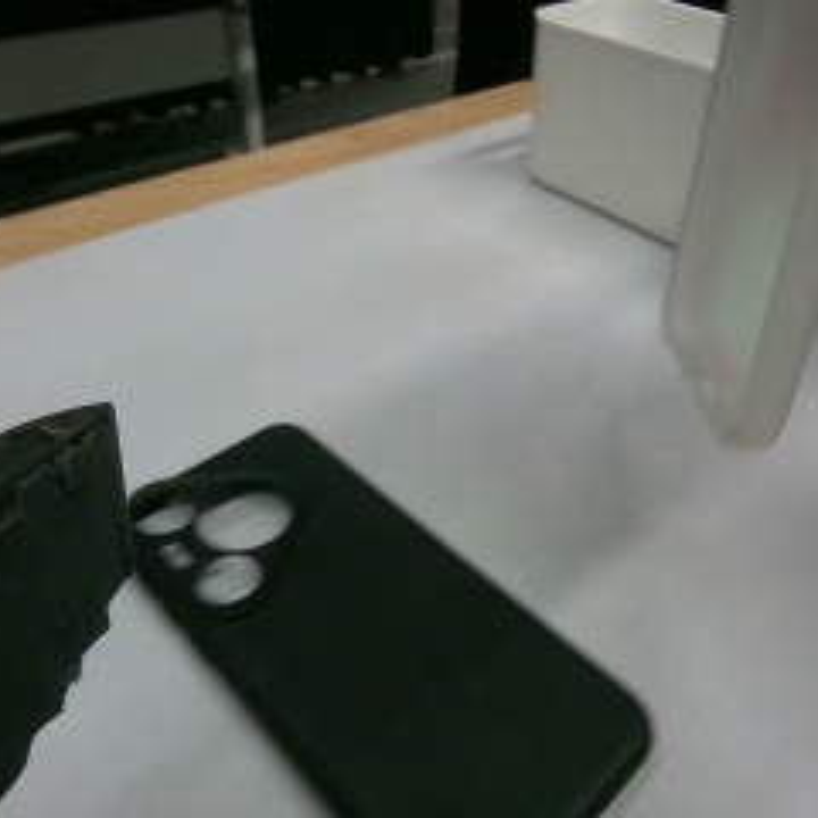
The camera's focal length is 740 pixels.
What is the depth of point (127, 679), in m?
0.205
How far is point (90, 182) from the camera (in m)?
1.855
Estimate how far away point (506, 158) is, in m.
0.491
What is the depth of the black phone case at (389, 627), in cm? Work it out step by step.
True size ~ 7.5 cm
Endpoints: (286, 755), (451, 552)
Size in pixels = sqrt((451 - 286)**2 + (755 - 552)**2) = 262 px
Depth = focal length * true size / size in pixels = 740 * 7.5 / 262 = 21.2 cm
